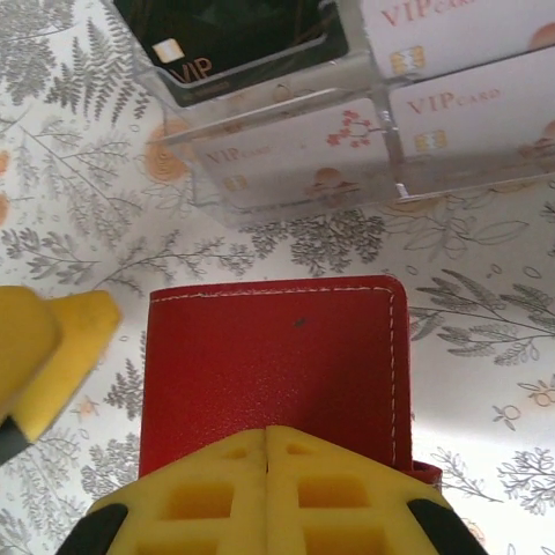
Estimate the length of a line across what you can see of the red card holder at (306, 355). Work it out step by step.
Physical span ≈ 6.2 cm
Edge pixels: (144, 373), (408, 379)
Span in pixels = √((408 − 144)² + (379 − 373)²) = 264 px
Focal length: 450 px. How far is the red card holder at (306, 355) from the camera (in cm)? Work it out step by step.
Depth = focal length × physical span ÷ span in pixels = 450 × 6.2 ÷ 264 = 10.6 cm
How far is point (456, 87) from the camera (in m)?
0.161
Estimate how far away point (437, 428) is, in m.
0.195
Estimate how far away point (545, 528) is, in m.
0.173
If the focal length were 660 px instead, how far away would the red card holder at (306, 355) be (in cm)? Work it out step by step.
Depth = focal length × physical span ÷ span in pixels = 660 × 6.2 ÷ 264 = 15.5 cm
